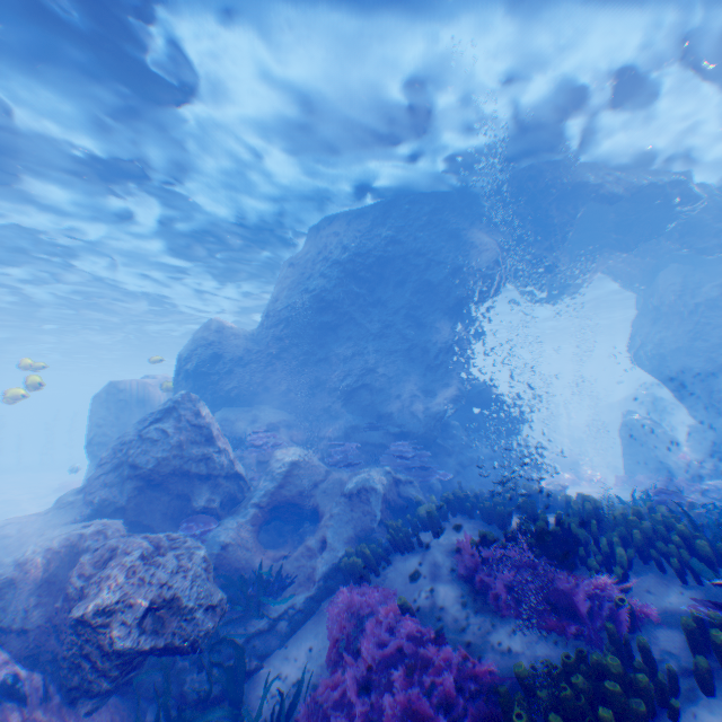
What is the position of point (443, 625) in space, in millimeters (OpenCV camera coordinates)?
(1290, 4116, 5617)

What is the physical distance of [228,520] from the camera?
861cm

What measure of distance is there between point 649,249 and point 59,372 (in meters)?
69.0

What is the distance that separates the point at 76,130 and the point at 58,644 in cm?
1242

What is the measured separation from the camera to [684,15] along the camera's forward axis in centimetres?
816

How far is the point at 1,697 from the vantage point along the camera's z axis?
4117 mm

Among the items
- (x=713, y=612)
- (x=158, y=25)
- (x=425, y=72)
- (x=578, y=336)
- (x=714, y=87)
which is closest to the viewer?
(x=713, y=612)

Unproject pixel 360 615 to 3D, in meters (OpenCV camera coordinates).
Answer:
(-0.01, 4.26, 6.05)

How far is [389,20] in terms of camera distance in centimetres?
791

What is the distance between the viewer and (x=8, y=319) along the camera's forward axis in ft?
88.9

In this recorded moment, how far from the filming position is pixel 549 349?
59500mm

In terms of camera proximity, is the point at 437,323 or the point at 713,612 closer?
the point at 713,612

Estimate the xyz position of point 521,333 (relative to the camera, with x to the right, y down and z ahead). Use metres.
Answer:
(19.82, -3.41, 44.50)

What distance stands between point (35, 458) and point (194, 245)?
64629 millimetres

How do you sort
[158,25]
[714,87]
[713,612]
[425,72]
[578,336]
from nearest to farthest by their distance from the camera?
1. [713,612]
2. [158,25]
3. [425,72]
4. [714,87]
5. [578,336]

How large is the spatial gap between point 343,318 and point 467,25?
9.19 m

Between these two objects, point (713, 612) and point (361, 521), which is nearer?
point (713, 612)

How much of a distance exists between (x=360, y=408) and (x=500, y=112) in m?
10.6

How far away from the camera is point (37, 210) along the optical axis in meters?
13.9

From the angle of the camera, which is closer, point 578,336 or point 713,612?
point 713,612

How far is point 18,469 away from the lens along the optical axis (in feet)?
139

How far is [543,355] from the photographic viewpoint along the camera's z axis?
6781 centimetres

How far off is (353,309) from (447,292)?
3.78m
